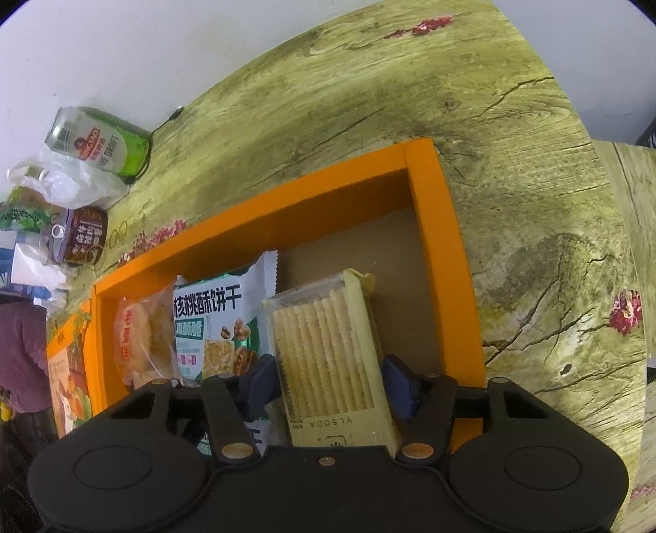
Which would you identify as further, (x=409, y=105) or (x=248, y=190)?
(x=248, y=190)

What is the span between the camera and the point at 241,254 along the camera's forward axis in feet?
0.722

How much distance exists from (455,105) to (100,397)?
45.6 cm

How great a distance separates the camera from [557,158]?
0.464ft

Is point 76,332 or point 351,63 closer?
point 351,63

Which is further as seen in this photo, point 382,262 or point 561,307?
point 382,262

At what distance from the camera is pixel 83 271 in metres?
0.452

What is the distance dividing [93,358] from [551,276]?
488mm

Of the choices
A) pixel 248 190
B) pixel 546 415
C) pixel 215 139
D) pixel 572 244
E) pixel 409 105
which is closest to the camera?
pixel 546 415

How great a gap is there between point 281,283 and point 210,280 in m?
0.052

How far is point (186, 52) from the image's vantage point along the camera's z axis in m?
0.249

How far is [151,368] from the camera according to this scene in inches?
9.65

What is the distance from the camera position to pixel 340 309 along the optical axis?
13.7 centimetres

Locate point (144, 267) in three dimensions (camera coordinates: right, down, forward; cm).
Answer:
(-15.9, -1.6, 23.2)

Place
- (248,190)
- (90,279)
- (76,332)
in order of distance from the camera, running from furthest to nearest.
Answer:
(90,279)
(76,332)
(248,190)

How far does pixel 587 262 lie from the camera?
13.1 cm

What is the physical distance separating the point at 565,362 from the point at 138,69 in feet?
1.604

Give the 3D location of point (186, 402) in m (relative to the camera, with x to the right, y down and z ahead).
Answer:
(-0.042, 0.034, 0.079)

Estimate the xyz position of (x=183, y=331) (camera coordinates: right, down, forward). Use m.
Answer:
(-0.115, 0.035, 0.222)

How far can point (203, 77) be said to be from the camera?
29.7 centimetres

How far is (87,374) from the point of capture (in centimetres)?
32.3

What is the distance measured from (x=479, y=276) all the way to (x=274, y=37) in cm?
32.7

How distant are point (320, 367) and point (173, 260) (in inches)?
6.23
